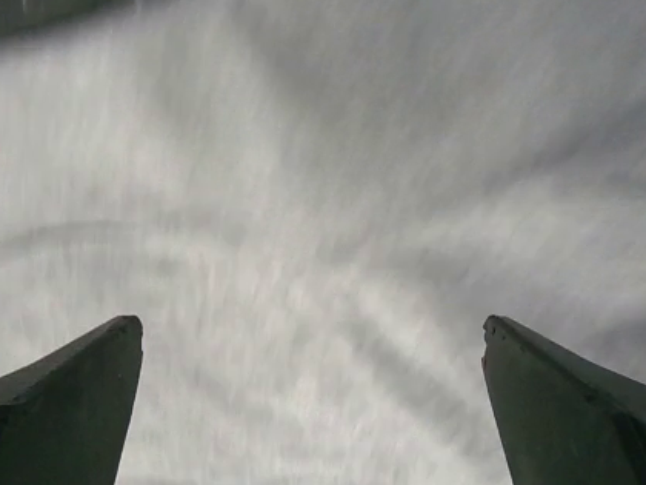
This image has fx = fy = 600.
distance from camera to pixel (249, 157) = 198 millimeters
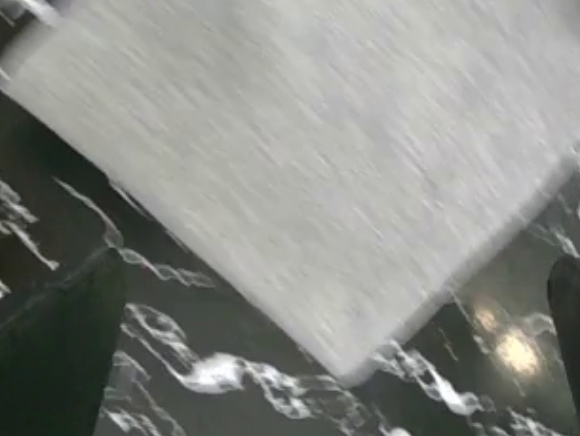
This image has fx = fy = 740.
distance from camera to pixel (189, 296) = 358 millimeters
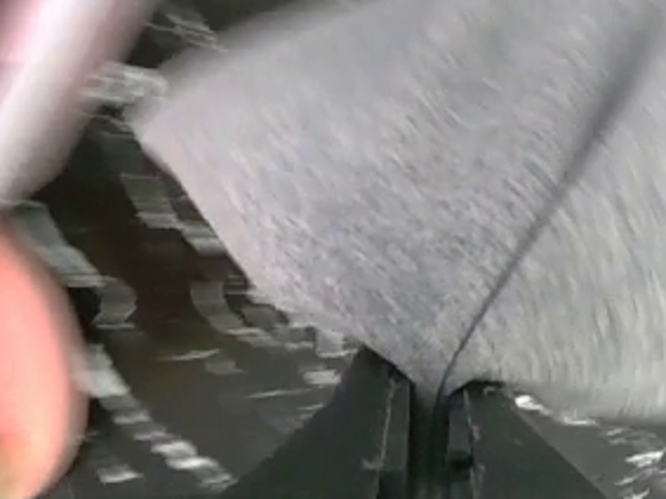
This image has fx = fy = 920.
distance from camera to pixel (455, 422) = 99 millimeters
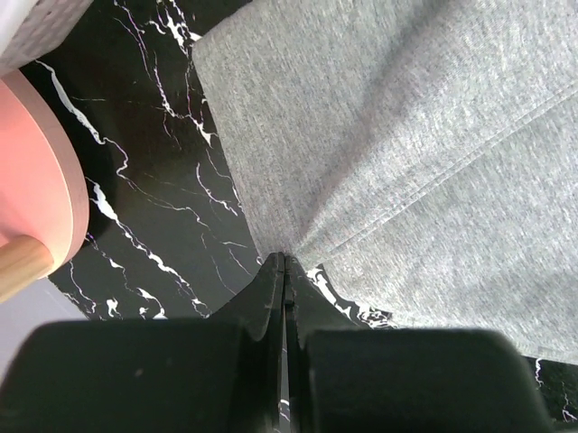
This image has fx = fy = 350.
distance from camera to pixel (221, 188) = 221 millimeters
